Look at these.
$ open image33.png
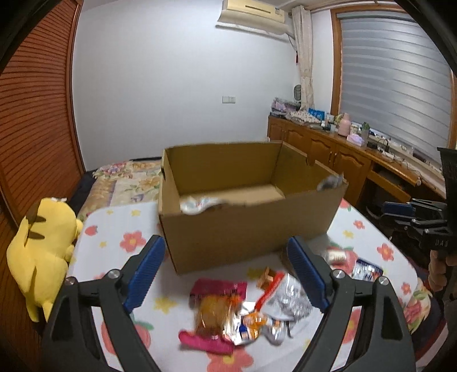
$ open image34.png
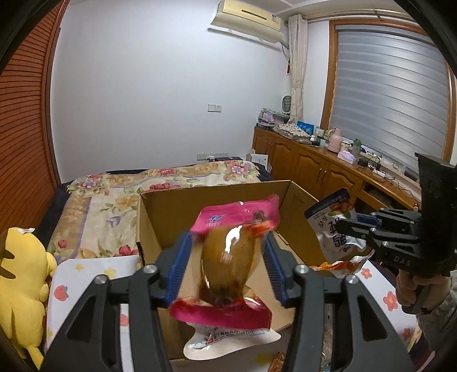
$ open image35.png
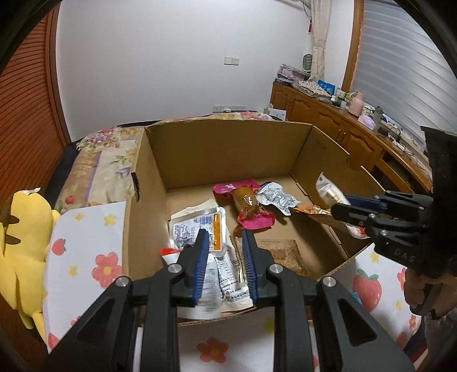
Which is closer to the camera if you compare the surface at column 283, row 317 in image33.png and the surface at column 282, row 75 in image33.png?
the surface at column 283, row 317 in image33.png
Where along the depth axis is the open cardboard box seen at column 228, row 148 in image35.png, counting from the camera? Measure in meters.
about 0.28 m
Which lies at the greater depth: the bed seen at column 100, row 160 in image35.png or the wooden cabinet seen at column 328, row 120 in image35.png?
the wooden cabinet
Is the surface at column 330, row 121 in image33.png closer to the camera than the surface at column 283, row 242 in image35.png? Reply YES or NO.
NO
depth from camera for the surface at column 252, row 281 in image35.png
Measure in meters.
about 0.07 m
